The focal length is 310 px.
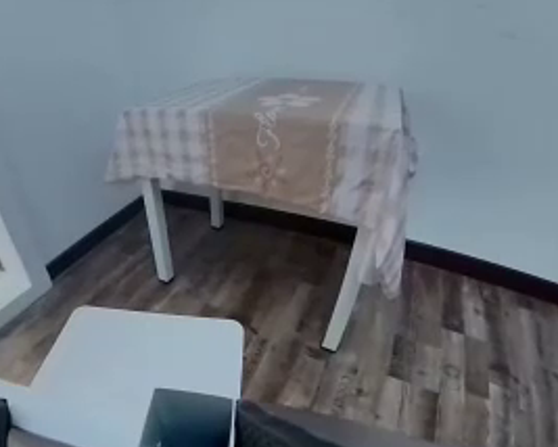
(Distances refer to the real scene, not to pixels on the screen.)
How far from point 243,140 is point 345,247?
978mm

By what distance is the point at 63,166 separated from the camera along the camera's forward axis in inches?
46.33

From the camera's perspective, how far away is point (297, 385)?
1.005 meters

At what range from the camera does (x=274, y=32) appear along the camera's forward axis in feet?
4.268

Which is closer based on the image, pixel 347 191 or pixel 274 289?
pixel 347 191

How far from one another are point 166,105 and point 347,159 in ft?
1.811

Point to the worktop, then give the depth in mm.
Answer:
(262, 147), 838 mm

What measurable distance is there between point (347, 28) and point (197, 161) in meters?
0.832

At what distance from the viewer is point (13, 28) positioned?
0.808 m

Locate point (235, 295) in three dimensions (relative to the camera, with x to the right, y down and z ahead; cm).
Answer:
(-16.7, 29.5, 130.9)

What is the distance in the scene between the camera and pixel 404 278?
1511mm

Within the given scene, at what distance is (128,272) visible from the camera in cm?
134.0

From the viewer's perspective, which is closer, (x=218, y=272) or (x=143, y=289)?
(x=143, y=289)

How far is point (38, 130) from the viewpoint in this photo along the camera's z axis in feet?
3.323

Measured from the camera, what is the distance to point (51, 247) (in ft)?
3.867

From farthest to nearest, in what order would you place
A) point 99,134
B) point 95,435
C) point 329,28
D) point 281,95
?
point 99,134
point 329,28
point 281,95
point 95,435

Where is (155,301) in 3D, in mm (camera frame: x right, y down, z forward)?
(-482, 325, 1212)

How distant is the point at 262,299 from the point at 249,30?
1130 millimetres
